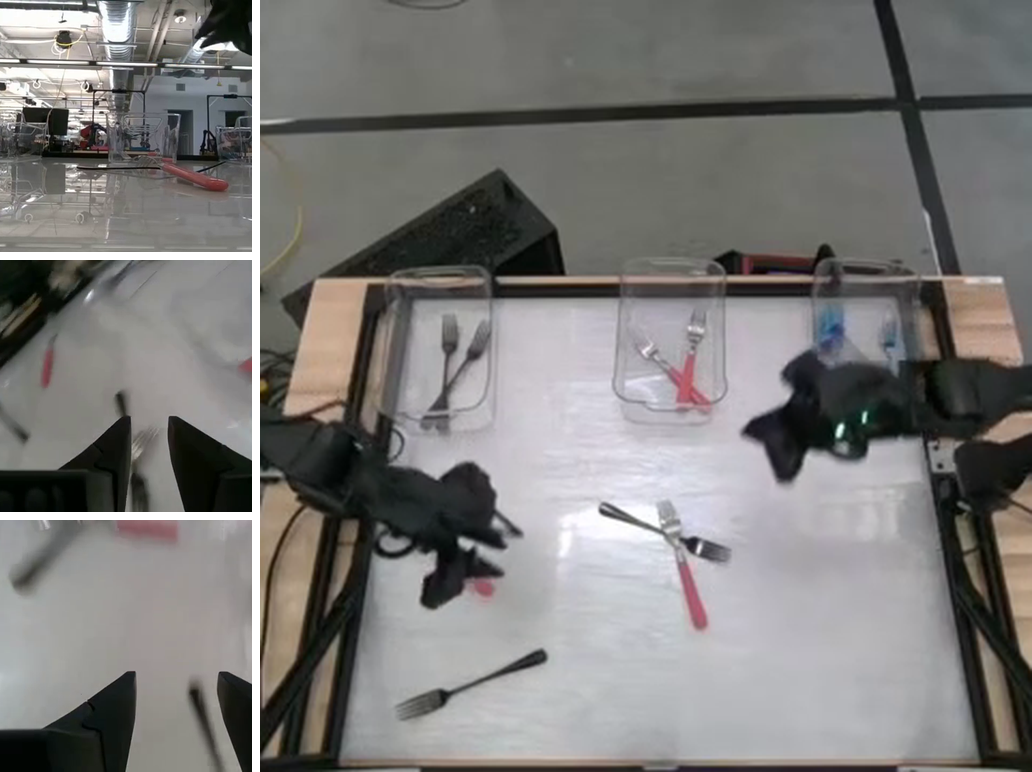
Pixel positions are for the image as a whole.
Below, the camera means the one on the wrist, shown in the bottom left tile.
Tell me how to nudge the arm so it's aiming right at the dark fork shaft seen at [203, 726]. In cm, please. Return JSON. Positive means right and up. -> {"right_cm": 5.7, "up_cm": -17.0}
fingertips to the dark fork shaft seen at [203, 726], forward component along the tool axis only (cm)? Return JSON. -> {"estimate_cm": 17.8}
